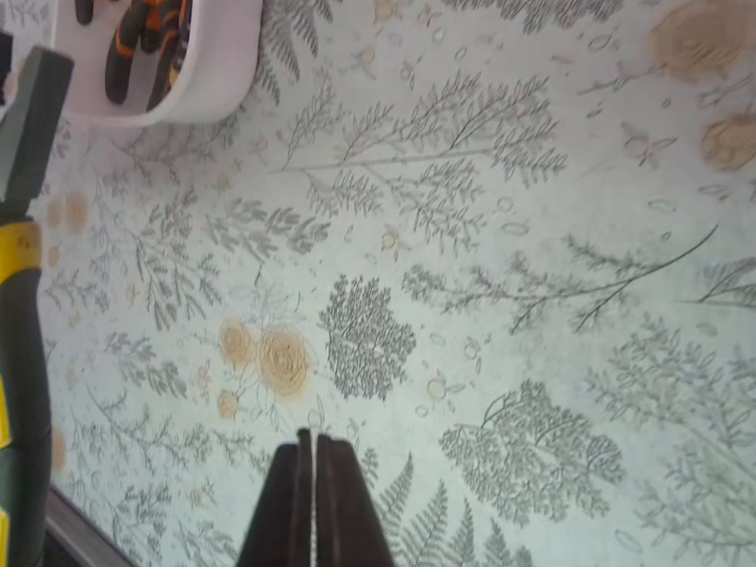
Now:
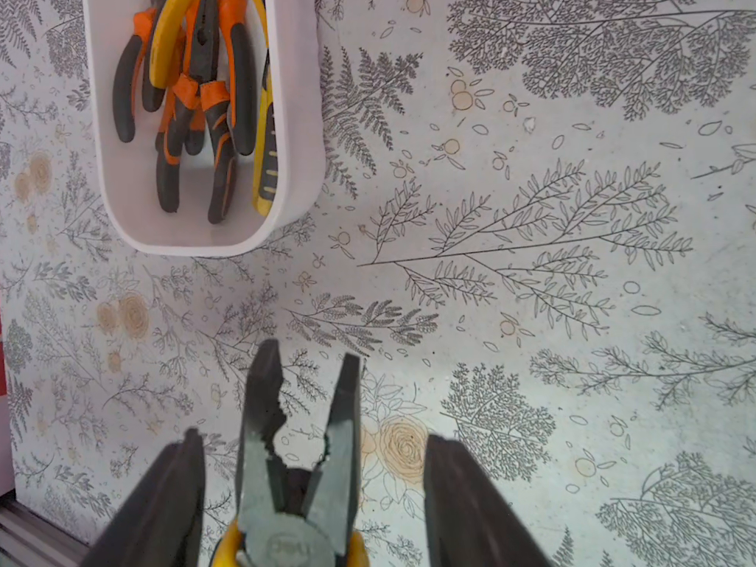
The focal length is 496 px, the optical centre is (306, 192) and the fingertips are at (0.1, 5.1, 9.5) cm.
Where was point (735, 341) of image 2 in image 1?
[591, 265]
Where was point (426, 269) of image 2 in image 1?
[327, 177]
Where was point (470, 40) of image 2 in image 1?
out of view
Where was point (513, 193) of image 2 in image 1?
[414, 104]
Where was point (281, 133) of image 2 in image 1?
[197, 10]
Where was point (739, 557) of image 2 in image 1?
[564, 498]
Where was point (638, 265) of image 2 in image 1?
[514, 182]
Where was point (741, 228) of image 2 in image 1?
[614, 147]
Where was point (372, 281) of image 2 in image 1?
[279, 187]
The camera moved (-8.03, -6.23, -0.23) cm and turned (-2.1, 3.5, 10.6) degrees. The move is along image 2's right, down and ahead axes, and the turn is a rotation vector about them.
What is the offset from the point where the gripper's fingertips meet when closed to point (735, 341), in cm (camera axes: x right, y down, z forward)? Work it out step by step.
Same point in image 1: (591, 265)
Lens distortion: small
With the camera's turn undone = (591, 265) rotated by (2.1, -3.5, -10.6) degrees = (558, 196)
Parallax in x = 558 - 735 = -177 px
Pixels from centre = 558 - 306 = 252 px
Depth = (focal length · move right - pixels from centre · move ahead) / parallax = (496 · (-8.03) - 252 · (-0.23)) / (-177) = (-3982.88 - (-57.96)) / (-177) = -3924.92 / (-177) = 22.2 cm
Right of the camera ≈ 19.2 cm
Down from the camera ≈ 6.2 cm
Offset = (right, down, depth) - fingertips = (19.2, 6.2, 22.2) - (0.1, 5.1, 9.5) = (19.1, 1.1, 12.7) cm
Between the fingers? no
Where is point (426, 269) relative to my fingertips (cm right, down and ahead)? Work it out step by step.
Same point in image 1: (327, 177)
Lens distortion: small
With the camera's turn undone = (327, 177) rotated by (2.1, -3.5, -10.6) degrees = (292, 158)
Parallax in x = 292 - 426 = -134 px
Pixels from centre = 292 - 306 = -14 px
Depth = (focal length · move right - pixels from centre · move ahead) / parallax = (496 · (-8.03) - (-14) · (-0.23)) / (-134) = (-3982.88 - 3.22) / (-134) = -3986.1 / (-134) = 29.7 cm
Right of the camera ≈ 7.2 cm
Down from the camera ≈ 4.3 cm
Offset = (right, down, depth) - fingertips = (7.2, 4.3, 29.7) - (0.1, 5.1, 9.5) = (7.1, -0.8, 20.2) cm
Between the fingers? no
